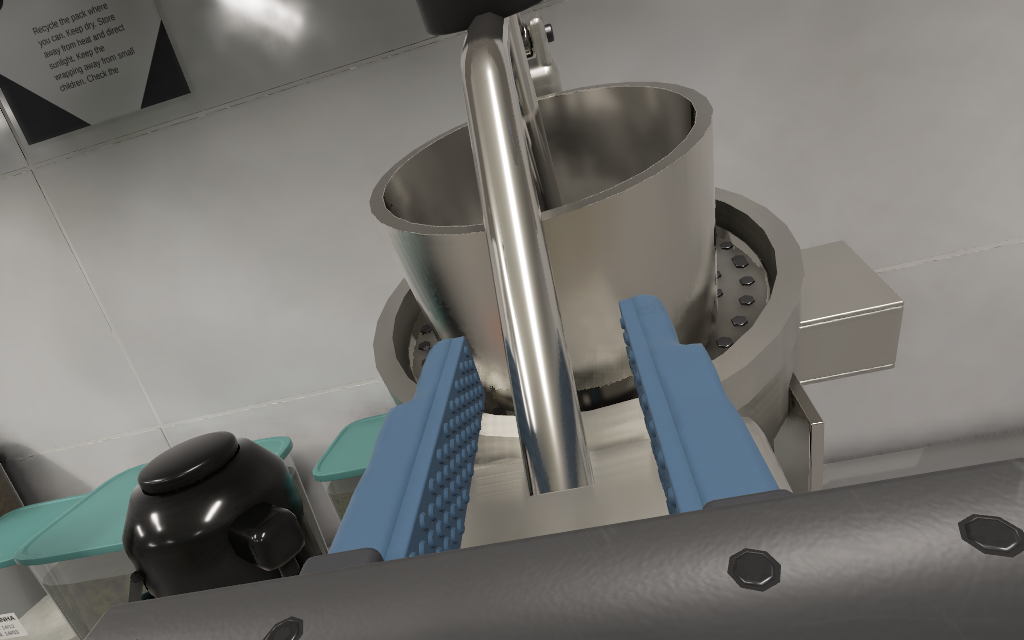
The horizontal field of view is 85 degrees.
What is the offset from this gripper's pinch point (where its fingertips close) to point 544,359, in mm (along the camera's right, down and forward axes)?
(-2, 1, -19)

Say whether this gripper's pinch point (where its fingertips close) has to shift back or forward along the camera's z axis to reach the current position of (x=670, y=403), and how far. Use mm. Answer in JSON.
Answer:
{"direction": "back", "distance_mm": 52}

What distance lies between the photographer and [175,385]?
0.79 metres

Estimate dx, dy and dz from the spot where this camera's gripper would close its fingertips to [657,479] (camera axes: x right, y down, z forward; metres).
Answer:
(0.061, 0.070, 0.121)

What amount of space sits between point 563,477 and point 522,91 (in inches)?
8.70

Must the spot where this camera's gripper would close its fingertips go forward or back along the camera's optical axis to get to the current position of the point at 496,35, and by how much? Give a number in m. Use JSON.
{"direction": "forward", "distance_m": 0.022}

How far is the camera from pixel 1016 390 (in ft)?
2.24

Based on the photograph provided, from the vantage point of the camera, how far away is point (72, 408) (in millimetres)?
813

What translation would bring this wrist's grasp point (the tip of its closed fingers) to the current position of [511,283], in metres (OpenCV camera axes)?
(-0.010, -0.017, -0.011)

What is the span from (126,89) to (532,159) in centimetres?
61.3

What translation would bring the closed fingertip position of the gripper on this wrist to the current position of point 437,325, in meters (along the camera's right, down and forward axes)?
(-0.051, -0.005, 0.161)

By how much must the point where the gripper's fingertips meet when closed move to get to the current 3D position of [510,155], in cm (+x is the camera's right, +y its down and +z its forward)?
(-1.0, -5.3, 0.0)

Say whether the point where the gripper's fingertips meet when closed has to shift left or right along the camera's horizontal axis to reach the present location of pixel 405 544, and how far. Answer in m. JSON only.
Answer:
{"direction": "left", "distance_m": 0.027}

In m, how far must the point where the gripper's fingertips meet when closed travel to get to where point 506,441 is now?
0.16

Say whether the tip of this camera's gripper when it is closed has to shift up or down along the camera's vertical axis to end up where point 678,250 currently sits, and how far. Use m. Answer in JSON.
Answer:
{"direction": "up", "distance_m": 0.041}

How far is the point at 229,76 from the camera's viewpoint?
648mm

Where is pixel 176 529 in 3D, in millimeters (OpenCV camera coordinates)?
(-264, 165, 442)

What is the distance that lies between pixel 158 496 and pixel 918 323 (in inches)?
31.99

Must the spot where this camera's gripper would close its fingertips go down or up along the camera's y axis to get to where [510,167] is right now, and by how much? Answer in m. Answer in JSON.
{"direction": "up", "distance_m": 0.049}

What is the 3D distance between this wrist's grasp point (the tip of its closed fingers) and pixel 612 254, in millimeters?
110
